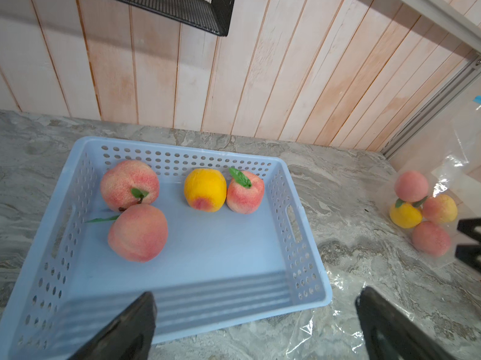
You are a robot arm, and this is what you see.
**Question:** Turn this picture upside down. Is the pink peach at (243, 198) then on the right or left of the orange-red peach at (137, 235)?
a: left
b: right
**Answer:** a

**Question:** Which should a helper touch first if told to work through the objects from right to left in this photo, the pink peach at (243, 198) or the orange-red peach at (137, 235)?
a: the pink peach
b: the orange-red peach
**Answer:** a

